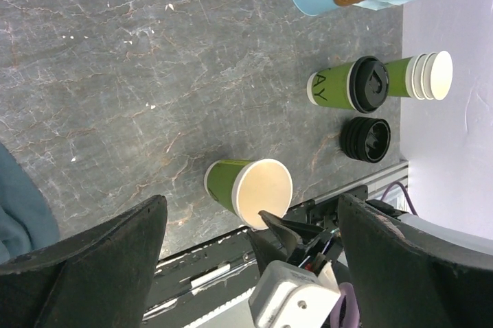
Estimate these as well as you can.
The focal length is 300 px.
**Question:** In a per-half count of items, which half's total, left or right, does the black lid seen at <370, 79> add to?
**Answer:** right

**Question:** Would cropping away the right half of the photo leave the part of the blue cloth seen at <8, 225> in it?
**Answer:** yes

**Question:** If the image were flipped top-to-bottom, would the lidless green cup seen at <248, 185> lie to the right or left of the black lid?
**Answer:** left

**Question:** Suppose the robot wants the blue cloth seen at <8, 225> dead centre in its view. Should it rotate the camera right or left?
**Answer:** left

